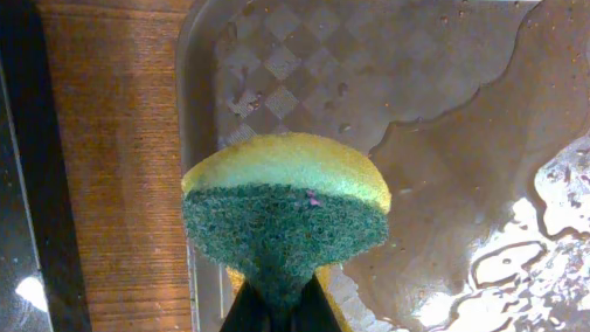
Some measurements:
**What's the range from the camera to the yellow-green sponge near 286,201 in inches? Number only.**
2.9

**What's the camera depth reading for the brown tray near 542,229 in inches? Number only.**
8.2

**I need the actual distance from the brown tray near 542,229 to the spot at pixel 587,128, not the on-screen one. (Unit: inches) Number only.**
2.3

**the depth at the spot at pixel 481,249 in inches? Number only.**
8.3

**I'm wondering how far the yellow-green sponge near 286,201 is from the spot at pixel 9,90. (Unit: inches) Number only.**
4.7

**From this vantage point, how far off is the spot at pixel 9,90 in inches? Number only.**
5.2

